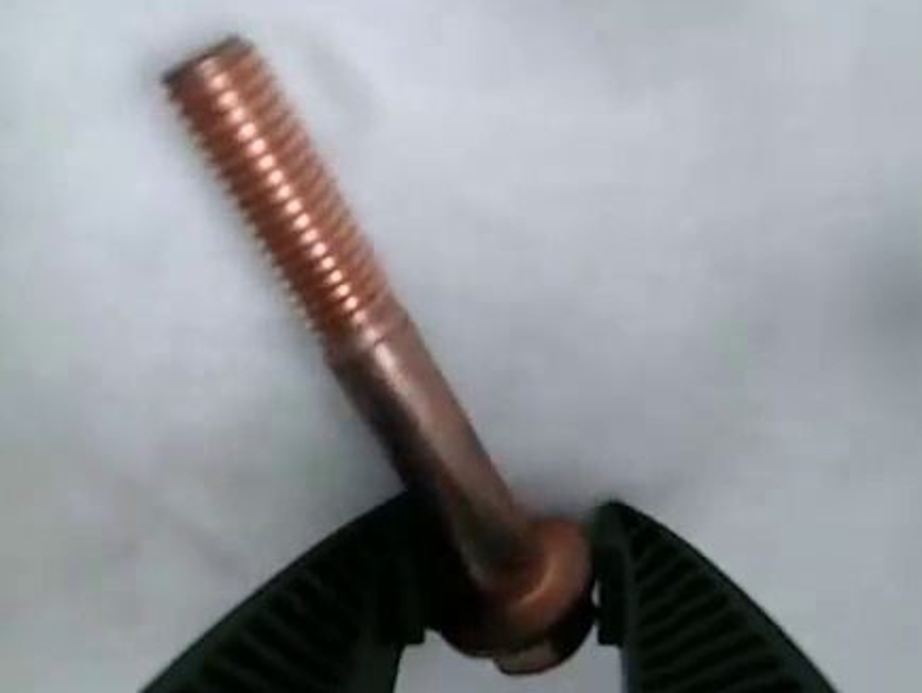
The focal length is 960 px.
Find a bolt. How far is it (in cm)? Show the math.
Position in the image: (330, 283)
Endpoints: (237, 39), (554, 665)
Size in the image = √((554 − 237)² + (665 − 39)²) = 702 px
True size ≈ 8.5 cm
Distance from the camera = focal length × true size ÷ size in the image = 960 × 8.5 ÷ 702 = 11.6 cm
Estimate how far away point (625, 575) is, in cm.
11.5
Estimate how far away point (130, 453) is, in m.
0.125
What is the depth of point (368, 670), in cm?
10.5
